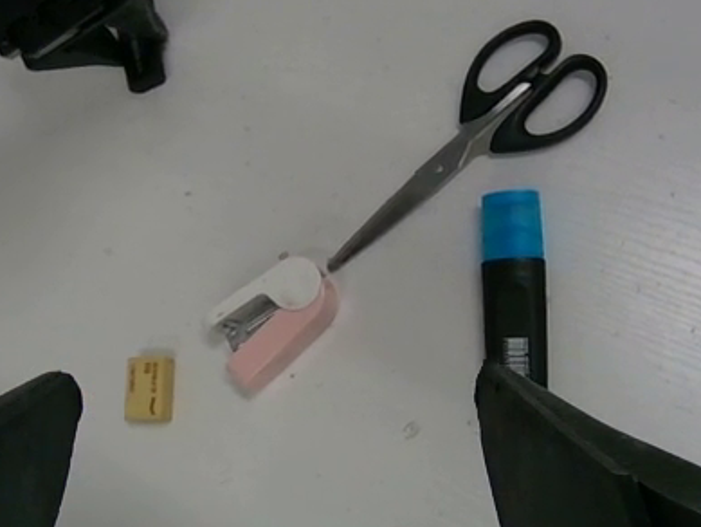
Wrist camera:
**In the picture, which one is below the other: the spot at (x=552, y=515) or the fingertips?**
the spot at (x=552, y=515)

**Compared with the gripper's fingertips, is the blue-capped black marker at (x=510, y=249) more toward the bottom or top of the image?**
top

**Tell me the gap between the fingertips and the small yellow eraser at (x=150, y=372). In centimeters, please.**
about 22.5 cm

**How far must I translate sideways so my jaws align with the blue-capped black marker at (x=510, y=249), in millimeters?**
97 mm to the right

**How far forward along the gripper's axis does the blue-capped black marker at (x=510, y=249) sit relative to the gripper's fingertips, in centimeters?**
about 13.2 cm

